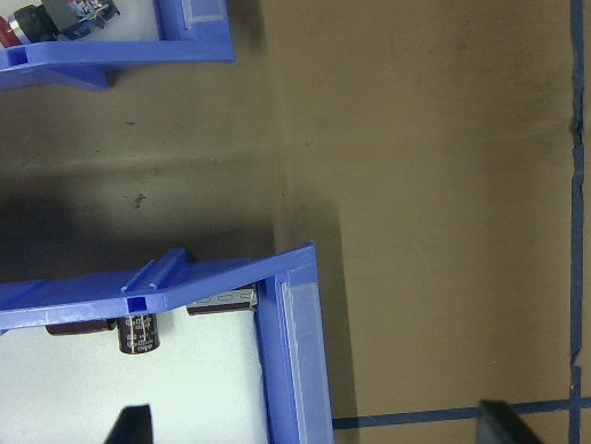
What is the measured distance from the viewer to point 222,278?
0.33 m

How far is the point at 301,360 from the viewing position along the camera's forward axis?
38.1 cm

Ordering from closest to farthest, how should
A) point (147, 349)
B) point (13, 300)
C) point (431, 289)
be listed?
point (13, 300)
point (147, 349)
point (431, 289)

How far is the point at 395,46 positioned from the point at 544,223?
18.9cm

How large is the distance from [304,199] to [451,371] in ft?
0.64

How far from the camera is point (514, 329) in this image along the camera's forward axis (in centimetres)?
45.6

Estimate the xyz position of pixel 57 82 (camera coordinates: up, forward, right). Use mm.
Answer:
(104, 386, -176)

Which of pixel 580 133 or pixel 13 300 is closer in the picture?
pixel 13 300

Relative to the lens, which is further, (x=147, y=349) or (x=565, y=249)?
(x=565, y=249)

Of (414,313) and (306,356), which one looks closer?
(306,356)

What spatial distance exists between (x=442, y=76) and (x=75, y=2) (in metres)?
0.28

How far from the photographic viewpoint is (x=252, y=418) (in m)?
0.43

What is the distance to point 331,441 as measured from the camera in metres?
0.40

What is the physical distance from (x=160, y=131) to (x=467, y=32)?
0.826ft

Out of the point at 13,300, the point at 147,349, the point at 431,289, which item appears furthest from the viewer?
the point at 431,289

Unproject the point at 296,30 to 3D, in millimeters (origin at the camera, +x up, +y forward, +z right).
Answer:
(148, 410, 0)

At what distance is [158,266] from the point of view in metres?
0.38

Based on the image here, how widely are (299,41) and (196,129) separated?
0.345ft

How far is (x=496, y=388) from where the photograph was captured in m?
0.46

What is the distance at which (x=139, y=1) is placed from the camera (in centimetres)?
38.4

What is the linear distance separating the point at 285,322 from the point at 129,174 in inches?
6.81

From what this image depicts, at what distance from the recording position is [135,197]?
1.390 feet

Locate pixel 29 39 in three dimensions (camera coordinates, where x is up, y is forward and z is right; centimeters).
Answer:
(12.9, 36.6, -18.8)
